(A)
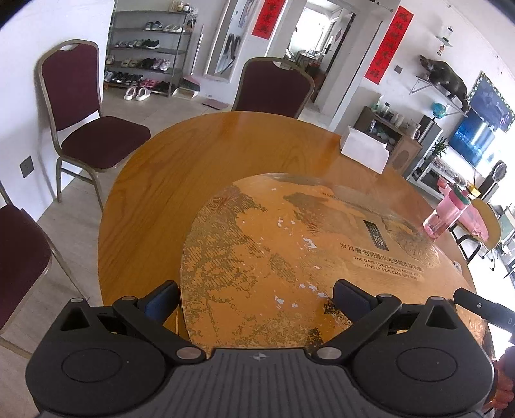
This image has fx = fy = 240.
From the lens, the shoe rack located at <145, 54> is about 6.9 ft away.
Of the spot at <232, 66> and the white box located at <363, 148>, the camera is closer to the white box located at <363, 148>.
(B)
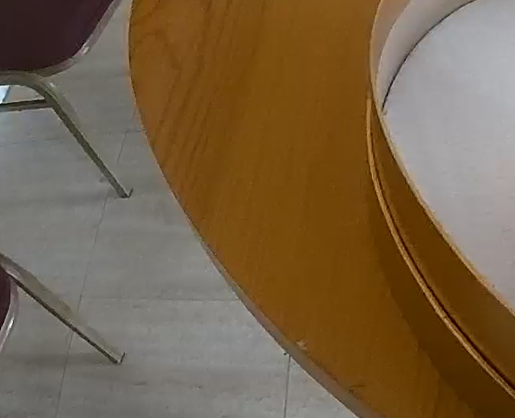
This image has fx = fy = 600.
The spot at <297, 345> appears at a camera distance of 0.8 ft.
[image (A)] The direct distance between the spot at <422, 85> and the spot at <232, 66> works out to 8.0 ft.
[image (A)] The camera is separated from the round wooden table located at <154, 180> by 1.0 ft.
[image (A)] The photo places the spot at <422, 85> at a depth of 7.0 ft.
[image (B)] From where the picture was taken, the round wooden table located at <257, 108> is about 1.1 ft away.
